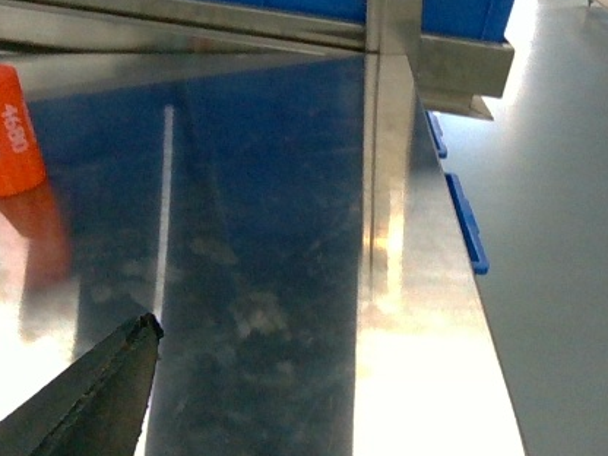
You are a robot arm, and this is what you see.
- the spot at (281, 447) or the spot at (114, 37) nearer camera: The spot at (281, 447).
- the spot at (189, 417) depth from viewpoint: 26.4 centimeters.
- closer to viewer the spot at (294, 455) vs the spot at (215, 256): The spot at (294, 455).
